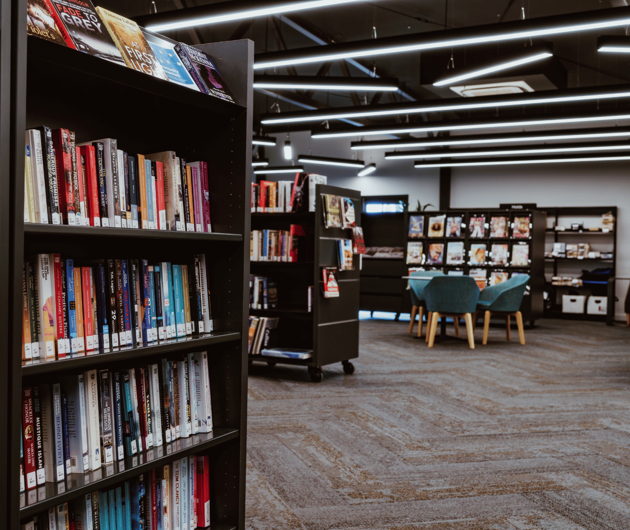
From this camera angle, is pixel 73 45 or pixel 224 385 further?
pixel 224 385

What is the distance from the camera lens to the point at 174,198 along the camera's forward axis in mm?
1860

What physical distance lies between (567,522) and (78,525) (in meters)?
2.02

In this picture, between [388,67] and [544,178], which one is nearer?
[388,67]

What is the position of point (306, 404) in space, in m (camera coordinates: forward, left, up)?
(4.40, 0.06, -1.06)

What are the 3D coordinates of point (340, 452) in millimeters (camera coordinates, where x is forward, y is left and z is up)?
(3398, -150, -1099)

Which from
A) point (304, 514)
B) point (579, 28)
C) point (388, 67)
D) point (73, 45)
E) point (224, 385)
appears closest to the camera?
point (73, 45)

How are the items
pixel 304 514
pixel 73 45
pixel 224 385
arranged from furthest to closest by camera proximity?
pixel 304 514
pixel 224 385
pixel 73 45

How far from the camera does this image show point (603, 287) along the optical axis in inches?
411

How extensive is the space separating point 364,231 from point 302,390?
642 cm

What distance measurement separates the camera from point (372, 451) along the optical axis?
3430 millimetres

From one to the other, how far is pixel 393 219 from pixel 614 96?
5.35 metres

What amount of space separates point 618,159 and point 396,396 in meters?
7.01

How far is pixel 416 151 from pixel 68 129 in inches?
330

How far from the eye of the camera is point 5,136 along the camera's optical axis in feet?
4.13

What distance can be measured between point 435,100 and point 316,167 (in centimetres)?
728

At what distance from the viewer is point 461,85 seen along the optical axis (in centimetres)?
750

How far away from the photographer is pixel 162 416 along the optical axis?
1.85 m

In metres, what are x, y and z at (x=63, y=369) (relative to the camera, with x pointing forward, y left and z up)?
(1.44, 0.62, -0.26)

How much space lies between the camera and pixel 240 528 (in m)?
2.03

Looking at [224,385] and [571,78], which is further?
[571,78]

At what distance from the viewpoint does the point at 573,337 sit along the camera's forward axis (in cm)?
817

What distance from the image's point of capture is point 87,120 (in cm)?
187
